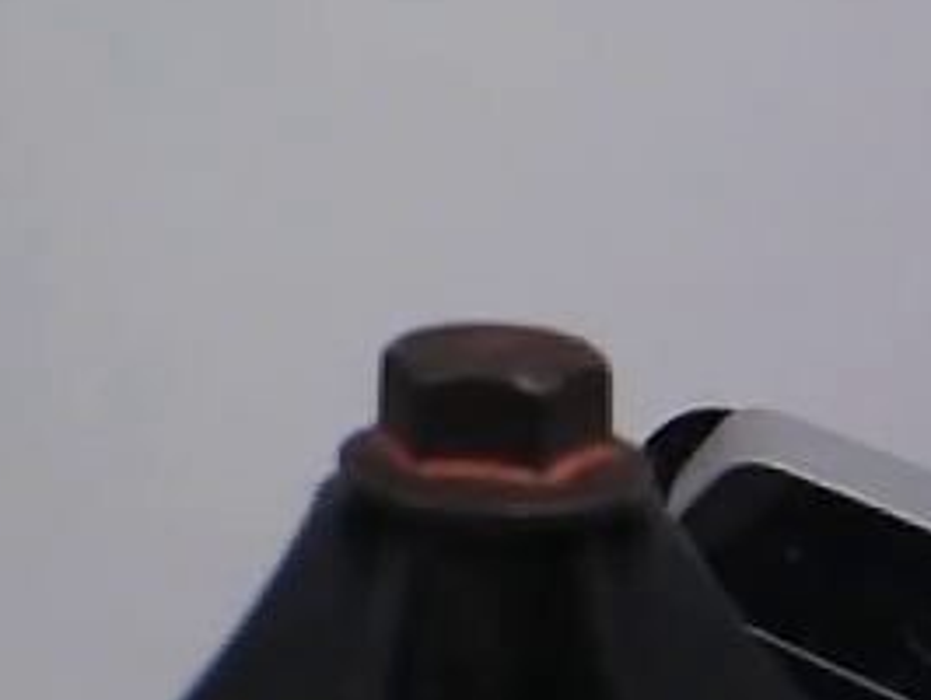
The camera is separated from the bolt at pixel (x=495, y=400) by 4 in.
